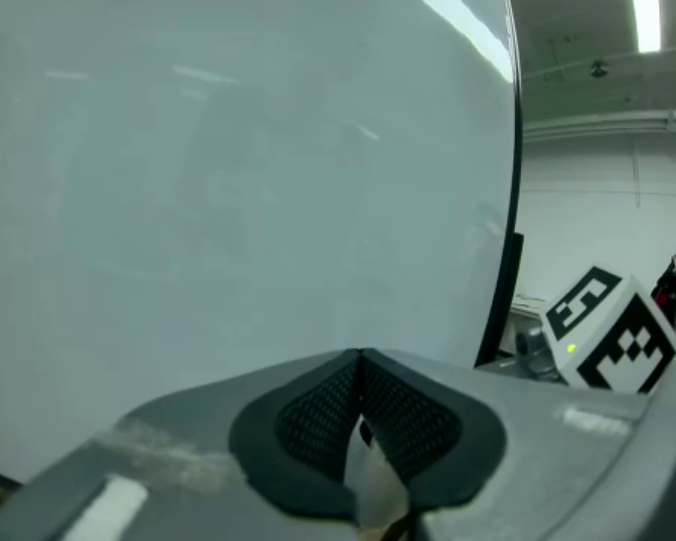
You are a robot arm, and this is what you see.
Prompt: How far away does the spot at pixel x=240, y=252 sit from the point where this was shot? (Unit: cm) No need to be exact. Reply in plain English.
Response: The spot at pixel x=240, y=252 is at a depth of 12 centimeters.

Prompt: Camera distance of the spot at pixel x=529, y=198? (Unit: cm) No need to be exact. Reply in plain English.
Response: The spot at pixel x=529, y=198 sits 227 centimeters from the camera.

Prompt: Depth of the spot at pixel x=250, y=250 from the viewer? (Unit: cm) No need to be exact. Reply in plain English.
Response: From where the picture was taken, the spot at pixel x=250, y=250 is about 12 centimeters away.

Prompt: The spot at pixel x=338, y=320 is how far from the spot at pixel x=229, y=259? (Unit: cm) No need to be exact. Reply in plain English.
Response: The 3D distance between the spot at pixel x=229, y=259 and the spot at pixel x=338, y=320 comes to 8 centimeters.

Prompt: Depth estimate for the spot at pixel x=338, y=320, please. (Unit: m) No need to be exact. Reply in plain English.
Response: The depth of the spot at pixel x=338, y=320 is 0.16 meters.

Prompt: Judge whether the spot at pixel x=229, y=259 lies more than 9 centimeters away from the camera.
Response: Yes.

